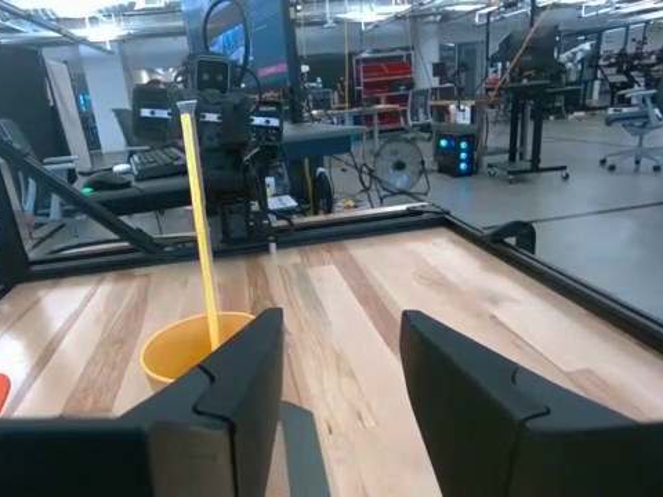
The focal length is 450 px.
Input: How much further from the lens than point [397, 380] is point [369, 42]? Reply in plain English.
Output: 4.6 m more distance.
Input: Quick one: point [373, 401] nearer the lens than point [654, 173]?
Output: yes
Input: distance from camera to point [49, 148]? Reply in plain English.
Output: Estimated at 3.3 m.
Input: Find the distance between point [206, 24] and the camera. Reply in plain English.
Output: About 1.2 m from the camera.
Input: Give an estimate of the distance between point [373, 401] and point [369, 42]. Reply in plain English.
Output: Approximately 5.3 m.
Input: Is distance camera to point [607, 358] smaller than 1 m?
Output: yes
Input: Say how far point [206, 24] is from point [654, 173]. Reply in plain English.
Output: Somewhere around 5.0 m.
